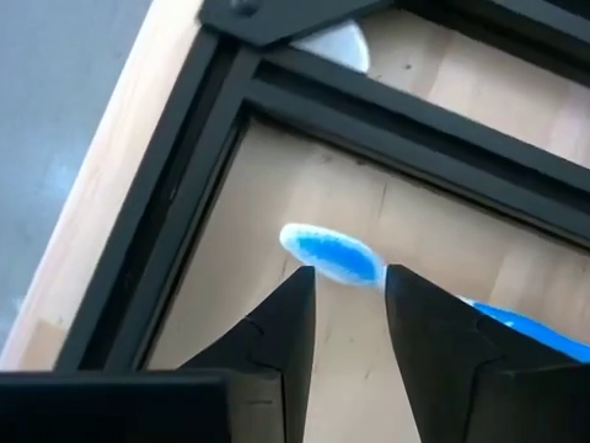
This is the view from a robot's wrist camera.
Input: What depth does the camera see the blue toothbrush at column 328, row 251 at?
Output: Around 130 mm
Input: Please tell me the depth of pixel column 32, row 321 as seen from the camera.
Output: Around 135 mm
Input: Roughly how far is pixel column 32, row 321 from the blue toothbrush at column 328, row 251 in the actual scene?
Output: Around 99 mm
